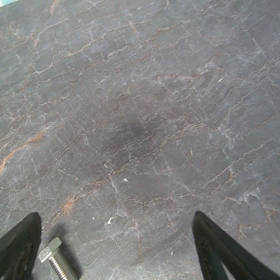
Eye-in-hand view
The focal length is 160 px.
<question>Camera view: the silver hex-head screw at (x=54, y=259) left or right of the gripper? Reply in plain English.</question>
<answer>That's left.</answer>
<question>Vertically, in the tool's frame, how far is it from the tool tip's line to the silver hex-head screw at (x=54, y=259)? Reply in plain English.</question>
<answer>Around 10.1 centimeters down, I think.</answer>
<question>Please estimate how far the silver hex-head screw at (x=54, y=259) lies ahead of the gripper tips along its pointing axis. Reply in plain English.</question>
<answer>3.3 centimeters.</answer>
